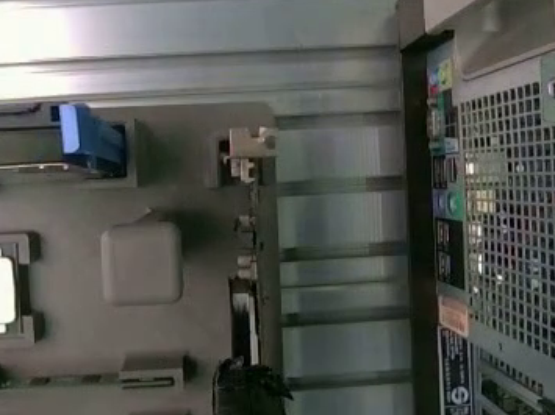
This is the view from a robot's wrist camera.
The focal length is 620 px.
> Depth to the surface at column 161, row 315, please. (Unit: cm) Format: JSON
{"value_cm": 36.2}
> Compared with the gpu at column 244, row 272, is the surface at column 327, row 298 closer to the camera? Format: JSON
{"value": false}
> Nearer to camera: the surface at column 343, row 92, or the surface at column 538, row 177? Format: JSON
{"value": "surface at column 538, row 177"}
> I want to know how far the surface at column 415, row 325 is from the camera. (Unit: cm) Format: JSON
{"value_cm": 37.2}
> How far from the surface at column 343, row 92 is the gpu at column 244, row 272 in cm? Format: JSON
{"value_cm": 13.8}
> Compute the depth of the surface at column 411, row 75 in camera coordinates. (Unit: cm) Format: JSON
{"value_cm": 36.3}
